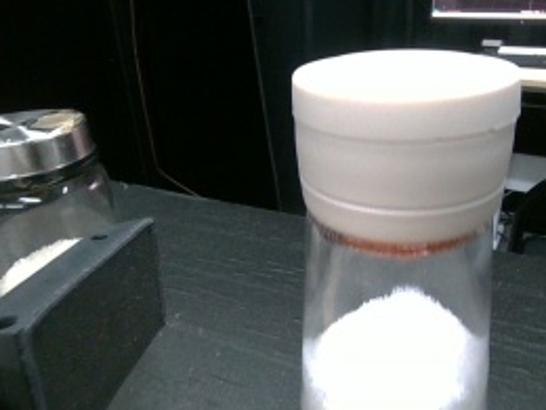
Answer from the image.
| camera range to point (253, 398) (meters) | 0.195 |
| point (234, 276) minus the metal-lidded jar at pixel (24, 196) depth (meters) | 0.084 |
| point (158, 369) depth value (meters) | 0.216 |
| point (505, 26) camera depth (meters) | 1.683 |
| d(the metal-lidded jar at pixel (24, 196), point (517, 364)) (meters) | 0.219 |
